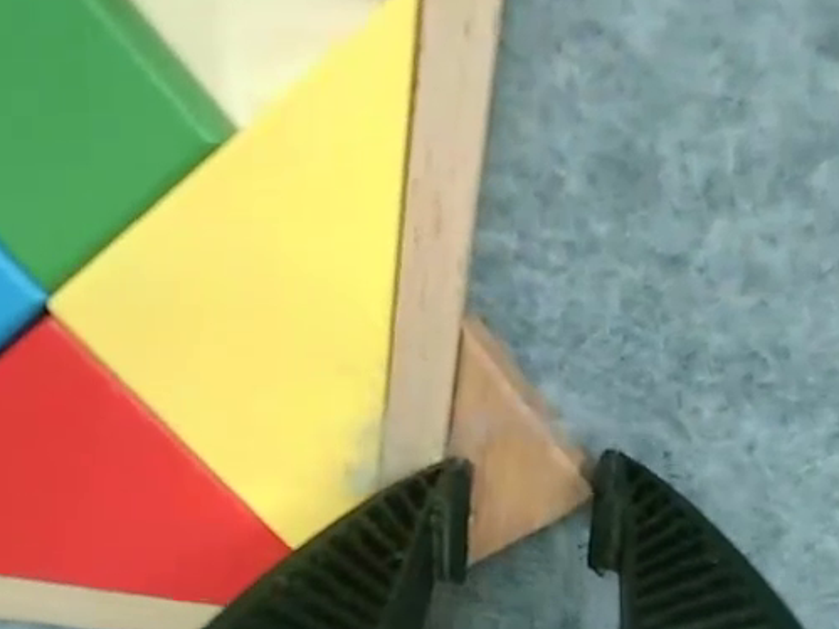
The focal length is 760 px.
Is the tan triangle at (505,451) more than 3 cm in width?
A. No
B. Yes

A. No

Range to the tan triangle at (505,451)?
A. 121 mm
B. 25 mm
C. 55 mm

A. 121 mm

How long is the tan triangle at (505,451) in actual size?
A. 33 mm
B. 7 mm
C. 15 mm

A. 33 mm

